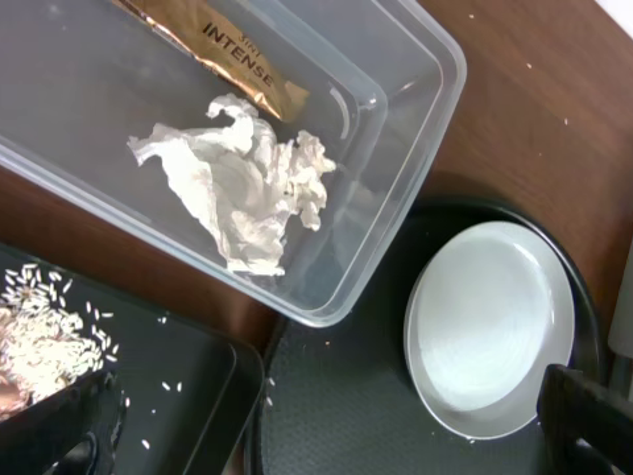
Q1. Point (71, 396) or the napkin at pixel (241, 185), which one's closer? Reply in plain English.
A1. Of the napkin at pixel (241, 185) and point (71, 396), the lower depth value goes to point (71, 396).

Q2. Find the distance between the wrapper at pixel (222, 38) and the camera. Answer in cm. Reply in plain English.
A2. The depth of the wrapper at pixel (222, 38) is 27.2 cm.

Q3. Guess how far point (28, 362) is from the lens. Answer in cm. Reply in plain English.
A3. Along the camera's viewing axis, point (28, 362) is 24.9 cm out.

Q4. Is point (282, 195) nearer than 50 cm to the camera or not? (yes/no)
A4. Yes.

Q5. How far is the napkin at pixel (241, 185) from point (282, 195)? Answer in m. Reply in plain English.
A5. Point (282, 195) lies at a distance from the napkin at pixel (241, 185) of about 0.027 m.

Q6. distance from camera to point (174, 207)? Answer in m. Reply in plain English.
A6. In camera coordinates, point (174, 207) has a depth of 0.284 m.

